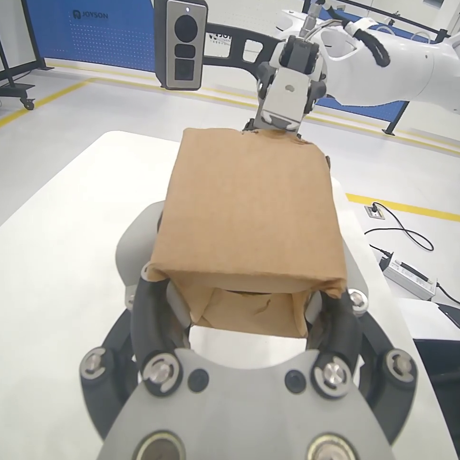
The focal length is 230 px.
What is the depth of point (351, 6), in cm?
223.5
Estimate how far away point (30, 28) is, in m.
2.243
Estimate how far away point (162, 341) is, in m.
0.067
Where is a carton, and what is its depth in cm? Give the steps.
Position in the image: (248, 213)
Edges: (160, 221), (342, 239)
Span in pixels = √((342 − 160)² + (239 − 221)²) = 183 px
Real span ≈ 7.1 cm
Depth = focal length × real span / span in pixels = 230 × 7.1 / 183 = 8.9 cm
